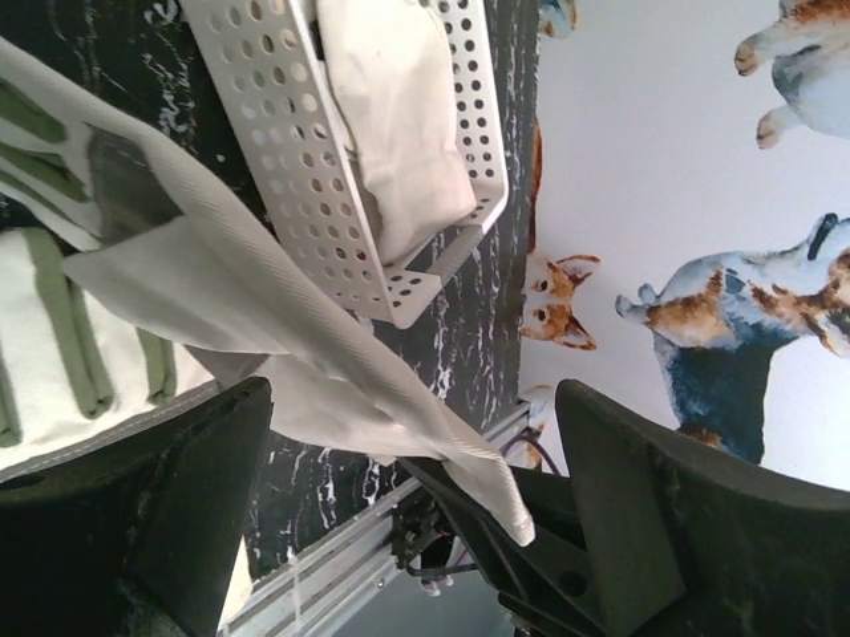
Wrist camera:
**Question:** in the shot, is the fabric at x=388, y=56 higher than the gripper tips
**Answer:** Yes

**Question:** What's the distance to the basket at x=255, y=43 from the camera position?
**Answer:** 0.256 m

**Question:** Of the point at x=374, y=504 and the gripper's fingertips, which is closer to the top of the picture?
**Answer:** The gripper's fingertips

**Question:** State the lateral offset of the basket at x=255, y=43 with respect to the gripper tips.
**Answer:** 0.080 m left

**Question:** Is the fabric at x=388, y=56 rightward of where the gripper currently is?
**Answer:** No

